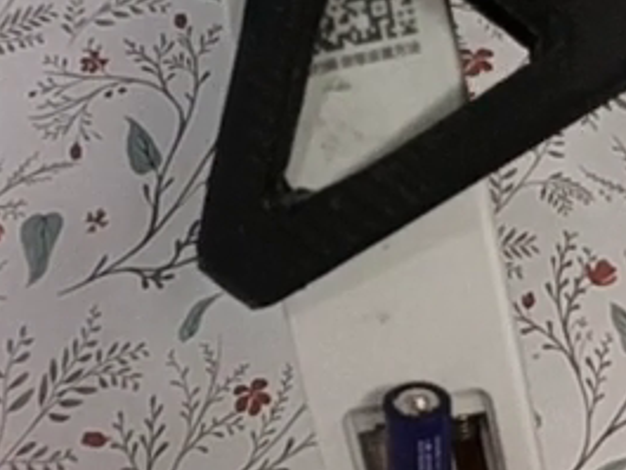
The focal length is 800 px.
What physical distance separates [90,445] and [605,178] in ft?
0.77

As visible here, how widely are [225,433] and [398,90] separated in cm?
20.1

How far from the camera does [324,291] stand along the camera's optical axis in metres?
0.12

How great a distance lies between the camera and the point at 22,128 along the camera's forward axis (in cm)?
35.9

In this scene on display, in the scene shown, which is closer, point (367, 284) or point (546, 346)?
point (367, 284)

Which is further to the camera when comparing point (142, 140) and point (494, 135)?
point (142, 140)

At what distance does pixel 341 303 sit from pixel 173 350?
0.19m

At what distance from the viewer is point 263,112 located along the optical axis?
116 mm

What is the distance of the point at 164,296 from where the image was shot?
12.46 inches

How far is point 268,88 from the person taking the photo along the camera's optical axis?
115mm

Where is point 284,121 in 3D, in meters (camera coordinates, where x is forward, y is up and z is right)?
(0.117, 0.017, -0.004)

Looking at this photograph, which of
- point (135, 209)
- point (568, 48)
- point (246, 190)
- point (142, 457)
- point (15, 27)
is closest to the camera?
point (568, 48)

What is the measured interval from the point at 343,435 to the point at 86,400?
19.7cm

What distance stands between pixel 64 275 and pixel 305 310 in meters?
0.22

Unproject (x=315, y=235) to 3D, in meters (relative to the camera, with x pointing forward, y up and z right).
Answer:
(0.118, 0.000, 0.000)

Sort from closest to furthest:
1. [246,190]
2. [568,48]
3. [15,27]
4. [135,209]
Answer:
[568,48] → [246,190] → [135,209] → [15,27]

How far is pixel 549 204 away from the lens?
0.32 metres

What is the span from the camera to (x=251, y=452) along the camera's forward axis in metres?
0.29

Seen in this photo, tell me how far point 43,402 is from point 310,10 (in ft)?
0.77

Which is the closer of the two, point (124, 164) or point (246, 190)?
point (246, 190)

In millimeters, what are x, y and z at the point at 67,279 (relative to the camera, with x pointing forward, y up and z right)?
(323, -19, -101)

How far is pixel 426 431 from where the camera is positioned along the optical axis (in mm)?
121

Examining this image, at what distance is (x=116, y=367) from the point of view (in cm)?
30.4
